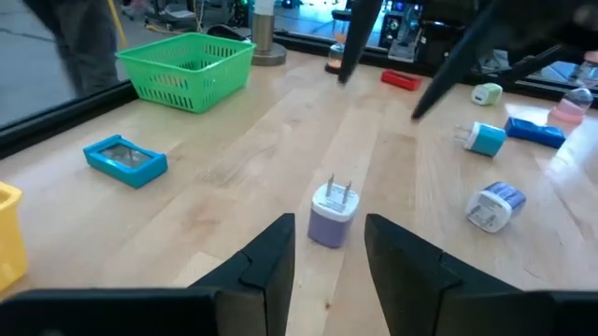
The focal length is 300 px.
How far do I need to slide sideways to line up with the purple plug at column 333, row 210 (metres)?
right 0.010 m
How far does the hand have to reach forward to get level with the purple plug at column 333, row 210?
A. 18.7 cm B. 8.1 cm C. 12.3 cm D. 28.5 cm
B.
